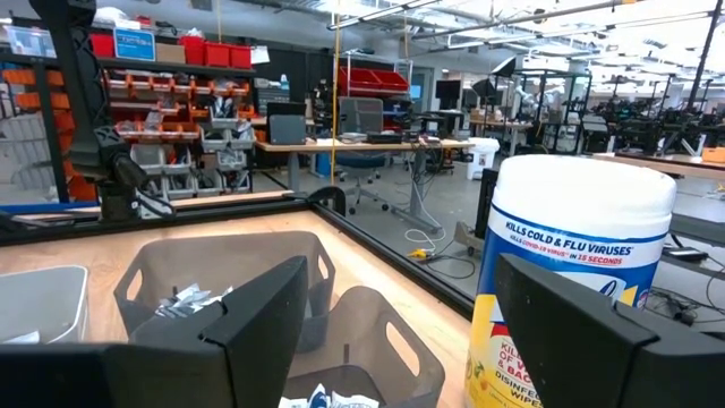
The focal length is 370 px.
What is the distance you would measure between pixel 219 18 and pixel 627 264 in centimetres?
479.4

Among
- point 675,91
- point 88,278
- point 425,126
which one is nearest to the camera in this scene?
point 88,278

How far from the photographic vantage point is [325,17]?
474.7 cm

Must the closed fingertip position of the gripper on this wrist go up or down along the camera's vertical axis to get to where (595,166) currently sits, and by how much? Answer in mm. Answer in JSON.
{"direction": "up", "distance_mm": 44}

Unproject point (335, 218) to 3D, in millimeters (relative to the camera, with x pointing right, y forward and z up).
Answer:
(-54, 709, -24)

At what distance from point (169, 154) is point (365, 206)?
176.8cm

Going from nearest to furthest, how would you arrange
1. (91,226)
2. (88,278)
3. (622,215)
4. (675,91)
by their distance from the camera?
(622,215)
(88,278)
(91,226)
(675,91)

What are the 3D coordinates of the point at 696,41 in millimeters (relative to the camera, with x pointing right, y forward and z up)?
(4088, 4460, 2022)

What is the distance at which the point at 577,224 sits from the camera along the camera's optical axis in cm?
20.9

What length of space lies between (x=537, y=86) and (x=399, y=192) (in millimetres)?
2520

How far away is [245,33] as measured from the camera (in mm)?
4419

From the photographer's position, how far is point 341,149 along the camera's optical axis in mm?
2402

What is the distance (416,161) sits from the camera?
10.647 feet

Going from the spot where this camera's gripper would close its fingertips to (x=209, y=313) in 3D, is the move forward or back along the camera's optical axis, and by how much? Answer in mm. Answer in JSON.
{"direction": "back", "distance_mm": 41}

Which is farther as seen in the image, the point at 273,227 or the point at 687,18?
the point at 687,18

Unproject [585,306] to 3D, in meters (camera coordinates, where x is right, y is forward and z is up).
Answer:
(0.043, 0.070, -0.020)

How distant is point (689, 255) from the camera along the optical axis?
175.7cm

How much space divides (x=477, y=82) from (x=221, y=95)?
396.9 cm

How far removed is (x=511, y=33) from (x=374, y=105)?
3183 mm

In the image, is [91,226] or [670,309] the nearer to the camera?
[91,226]

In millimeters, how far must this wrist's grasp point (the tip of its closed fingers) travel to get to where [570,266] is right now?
157

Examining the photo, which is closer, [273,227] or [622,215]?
[622,215]

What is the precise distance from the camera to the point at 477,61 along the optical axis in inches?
203.55

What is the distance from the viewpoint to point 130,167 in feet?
2.04

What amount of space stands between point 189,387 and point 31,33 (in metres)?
2.79

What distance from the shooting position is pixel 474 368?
294 mm

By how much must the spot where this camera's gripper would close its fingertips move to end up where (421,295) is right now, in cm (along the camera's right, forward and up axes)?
(6.7, 38.0, -10.1)
